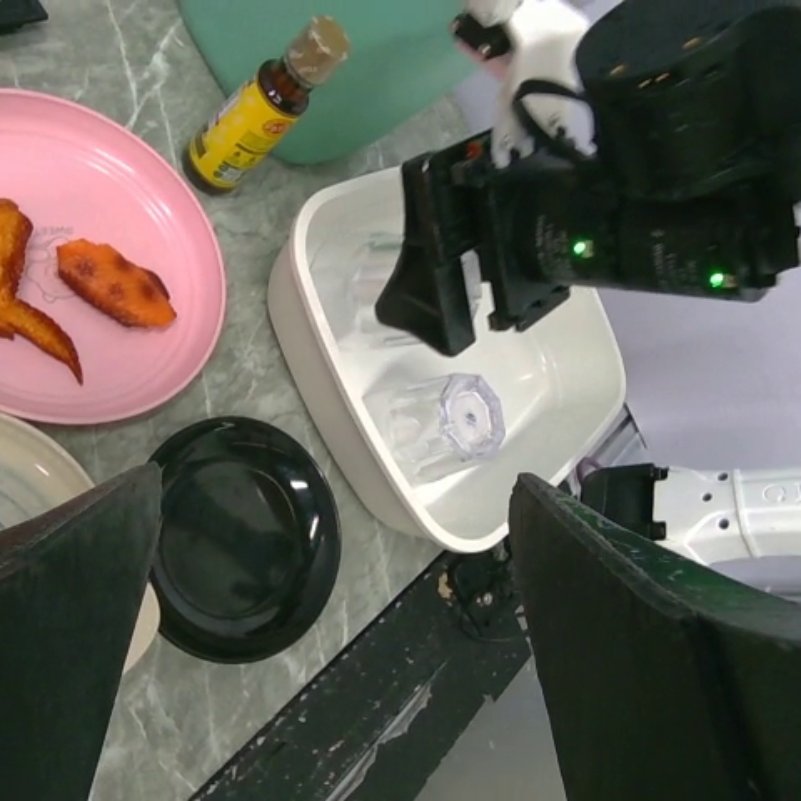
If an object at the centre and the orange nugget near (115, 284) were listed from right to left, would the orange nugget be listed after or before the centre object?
After.

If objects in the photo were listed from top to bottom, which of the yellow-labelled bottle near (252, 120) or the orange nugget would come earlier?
The yellow-labelled bottle.

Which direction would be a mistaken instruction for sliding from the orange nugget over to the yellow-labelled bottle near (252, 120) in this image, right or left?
Left.

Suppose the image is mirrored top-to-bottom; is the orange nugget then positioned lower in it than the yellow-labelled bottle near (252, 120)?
No.

